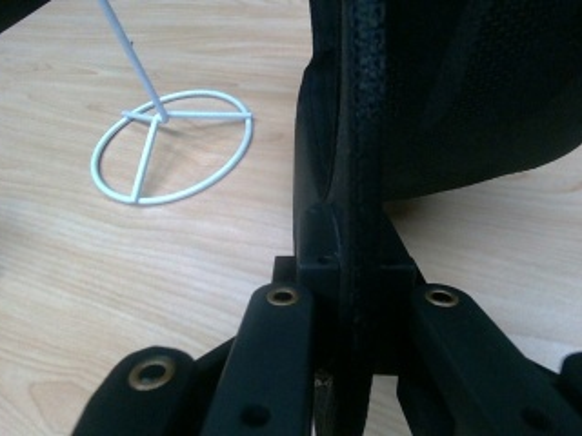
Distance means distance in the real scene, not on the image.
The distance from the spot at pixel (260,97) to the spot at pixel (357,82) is 31.1 centimeters.
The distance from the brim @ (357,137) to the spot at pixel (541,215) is 22.4 centimeters.
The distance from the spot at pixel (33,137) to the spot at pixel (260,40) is 24.2 centimeters.
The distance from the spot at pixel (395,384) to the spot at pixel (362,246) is 15.0 centimeters.
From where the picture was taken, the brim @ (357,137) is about 6.1 centimeters away.
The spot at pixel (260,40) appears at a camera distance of 41.9 centimeters.
